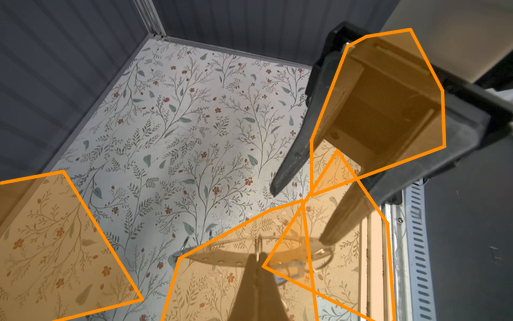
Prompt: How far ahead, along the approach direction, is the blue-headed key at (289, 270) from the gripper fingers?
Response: approx. 7 millimetres

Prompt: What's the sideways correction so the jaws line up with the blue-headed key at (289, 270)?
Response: right: 20 millimetres

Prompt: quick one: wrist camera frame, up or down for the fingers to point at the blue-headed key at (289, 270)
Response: down

